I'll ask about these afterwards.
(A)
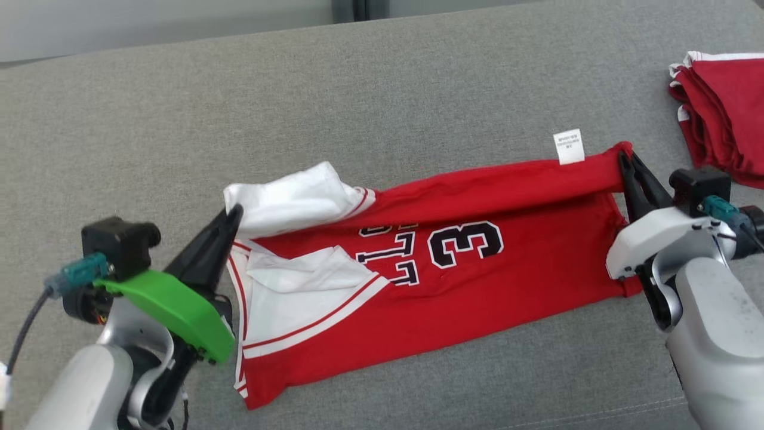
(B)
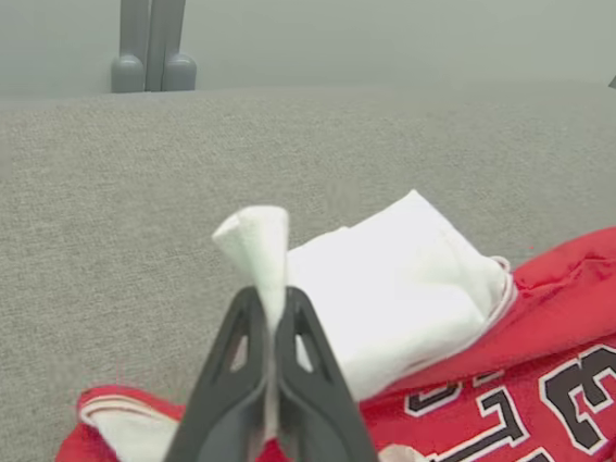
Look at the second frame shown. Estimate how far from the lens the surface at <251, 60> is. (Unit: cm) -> 73 cm.
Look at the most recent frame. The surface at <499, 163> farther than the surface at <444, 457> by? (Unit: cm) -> 20 cm.
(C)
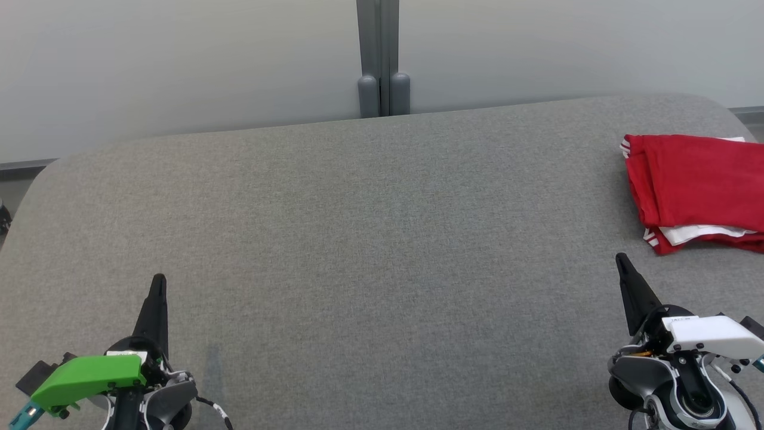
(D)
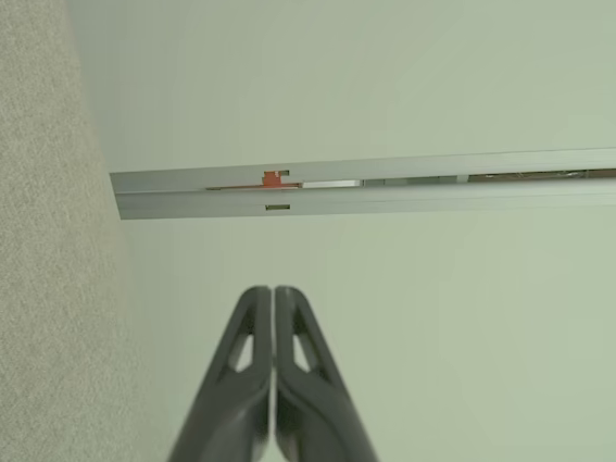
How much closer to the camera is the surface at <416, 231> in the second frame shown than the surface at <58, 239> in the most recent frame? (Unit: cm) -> 14 cm.
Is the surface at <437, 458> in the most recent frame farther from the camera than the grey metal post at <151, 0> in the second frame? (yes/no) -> Yes.
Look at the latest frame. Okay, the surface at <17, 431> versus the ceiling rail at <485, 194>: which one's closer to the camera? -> The surface at <17, 431>.
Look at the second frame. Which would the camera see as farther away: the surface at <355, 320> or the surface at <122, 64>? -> The surface at <122, 64>.
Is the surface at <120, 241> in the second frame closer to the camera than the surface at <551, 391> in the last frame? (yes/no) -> Yes.
